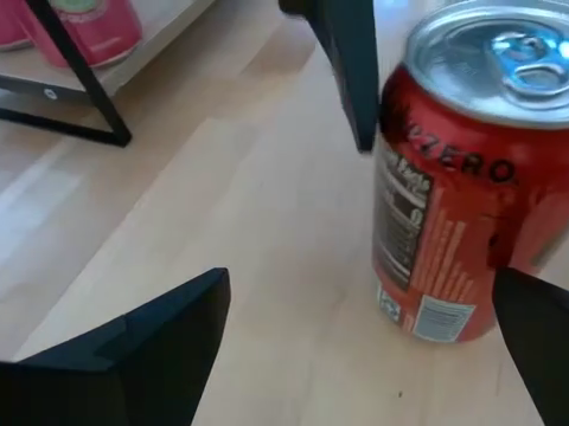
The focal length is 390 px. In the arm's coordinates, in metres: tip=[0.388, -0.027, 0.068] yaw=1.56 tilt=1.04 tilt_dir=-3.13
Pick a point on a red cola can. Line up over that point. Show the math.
Red cola can: at (509, 111)
Where the gripper would land: (348, 370)
Gap right in the image: about 0.034 m
Gap up in the image: about 0.015 m
Image right, in the arm's axes = (cos(yaw), sin(yaw)) = (cos(1.56), sin(1.56)) = (0.011, 1.000)
Image up, in the arm's axes = (-sin(yaw), cos(yaw)) = (-1.000, 0.011)
Move = gap right * image right + gap up * image up = 0.034 * (0.011, 1.000) + 0.015 * (-1.000, 0.011) = (-0.015, 0.034) m
New position = tip + move = (0.388, -0.027) + (-0.015, 0.034) = (0.373, 0.007) m
Length of the move = sqrt((-0.015)^2 + 0.034^2) = 0.037 m
Already lined up (within 0.02 m)? 0.037 >= 0.02, so no
